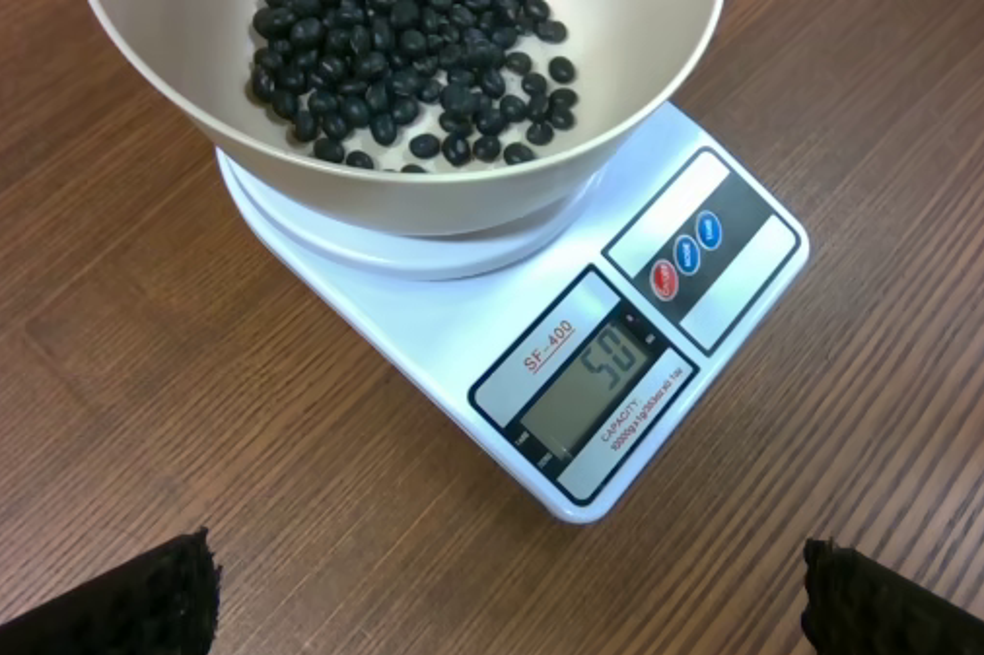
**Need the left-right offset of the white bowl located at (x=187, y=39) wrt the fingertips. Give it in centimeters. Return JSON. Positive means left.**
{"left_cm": 9.9}

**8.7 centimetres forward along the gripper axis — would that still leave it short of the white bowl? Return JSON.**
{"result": true}

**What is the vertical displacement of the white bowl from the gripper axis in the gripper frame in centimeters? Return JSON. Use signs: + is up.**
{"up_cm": 7.4}

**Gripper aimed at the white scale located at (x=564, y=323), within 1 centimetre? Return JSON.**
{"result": false}

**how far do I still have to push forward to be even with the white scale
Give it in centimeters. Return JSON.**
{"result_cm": 13.4}

